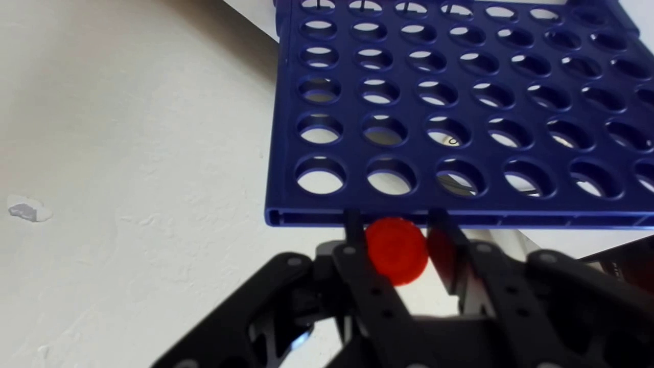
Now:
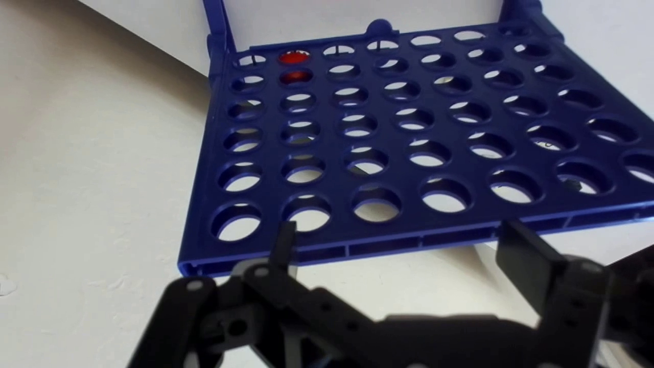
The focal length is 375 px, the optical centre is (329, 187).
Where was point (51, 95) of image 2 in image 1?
[82, 19]
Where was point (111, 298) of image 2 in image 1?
[142, 234]
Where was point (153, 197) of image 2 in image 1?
[183, 137]
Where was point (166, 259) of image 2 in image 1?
[194, 200]
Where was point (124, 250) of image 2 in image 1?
[154, 188]
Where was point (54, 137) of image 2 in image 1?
[86, 64]
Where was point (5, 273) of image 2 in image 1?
[41, 200]
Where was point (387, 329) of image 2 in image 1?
on the gripper
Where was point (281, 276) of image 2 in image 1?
on the gripper
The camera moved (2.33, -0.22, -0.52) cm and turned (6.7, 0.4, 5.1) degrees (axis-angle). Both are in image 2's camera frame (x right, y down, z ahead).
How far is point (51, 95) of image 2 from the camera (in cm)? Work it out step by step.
Match in image 1: (82, 19)
Lens distortion: small
Without the rotation = (82, 19) rotated by (-6.7, -0.4, -5.1) degrees = (77, 90)
Parallax in x = 77 − 51 = 26 px
Pixels from centre = 77 − 329 = -252 px
Depth = (focal length × move right − pixels from centre × move ahead) ÷ parallax = (375 × 2.33 − (-252) × (-0.52)) ÷ 26 = (873.75 − 131.04) ÷ 26 = 742.71 ÷ 26 = 28.6 cm
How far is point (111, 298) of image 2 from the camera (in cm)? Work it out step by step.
Match in image 1: (142, 234)
Lens distortion: small
Without the rotation = (142, 234) rotated by (-6.7, -0.4, -5.1) degrees = (141, 297)
Parallax in x = 141 − 111 = 30 px
Pixels from centre = 141 − 329 = -188 px
Depth = (focal length × move right − pixels from centre × move ahead) ÷ parallax = (375 × 2.33 − (-188) × (-0.52)) ÷ 30 = (873.75 − 97.76) ÷ 30 = 775.99 ÷ 30 = 25.9 cm
